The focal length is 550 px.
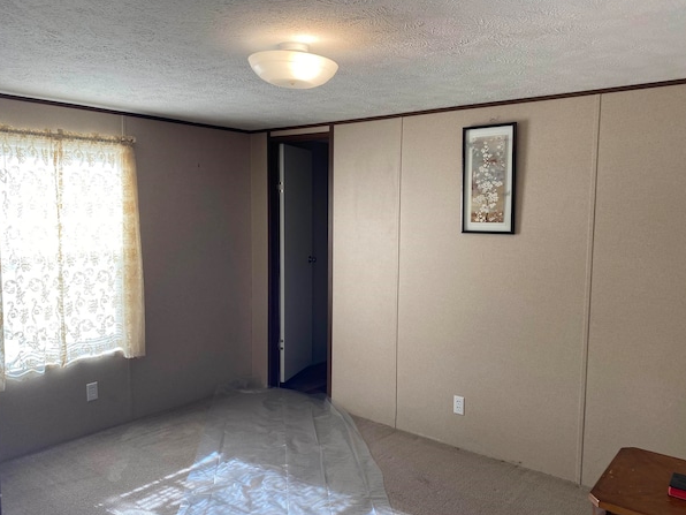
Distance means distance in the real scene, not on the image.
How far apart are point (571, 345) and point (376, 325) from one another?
139 cm

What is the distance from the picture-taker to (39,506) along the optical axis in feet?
9.43

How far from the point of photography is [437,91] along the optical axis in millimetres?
3115

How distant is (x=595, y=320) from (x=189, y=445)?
267 cm

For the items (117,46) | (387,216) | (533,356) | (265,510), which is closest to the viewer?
(117,46)

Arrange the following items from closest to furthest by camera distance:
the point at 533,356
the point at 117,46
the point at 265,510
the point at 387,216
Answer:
the point at 117,46, the point at 265,510, the point at 533,356, the point at 387,216

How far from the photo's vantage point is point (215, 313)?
4.67 m

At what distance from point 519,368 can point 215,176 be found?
9.17ft

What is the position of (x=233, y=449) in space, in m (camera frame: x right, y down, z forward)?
(-0.72, 1.26, 3.60)

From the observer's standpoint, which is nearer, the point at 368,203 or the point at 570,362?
the point at 570,362

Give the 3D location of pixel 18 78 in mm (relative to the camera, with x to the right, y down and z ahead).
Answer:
(-1699, -935, 2867)

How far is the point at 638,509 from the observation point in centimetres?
180

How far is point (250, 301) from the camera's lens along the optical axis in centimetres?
496

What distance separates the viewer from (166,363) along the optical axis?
4302mm

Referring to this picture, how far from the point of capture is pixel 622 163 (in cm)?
299

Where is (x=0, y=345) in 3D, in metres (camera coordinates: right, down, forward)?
(-2.01, 0.51, 3.20)

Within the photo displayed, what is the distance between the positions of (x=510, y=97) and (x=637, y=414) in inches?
74.9

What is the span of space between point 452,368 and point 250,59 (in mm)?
2432

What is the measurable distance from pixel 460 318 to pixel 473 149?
1.10m

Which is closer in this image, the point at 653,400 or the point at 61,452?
the point at 653,400

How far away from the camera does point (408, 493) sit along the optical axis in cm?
307

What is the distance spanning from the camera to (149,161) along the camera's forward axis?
408 centimetres

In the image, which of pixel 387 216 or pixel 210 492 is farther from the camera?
pixel 387 216
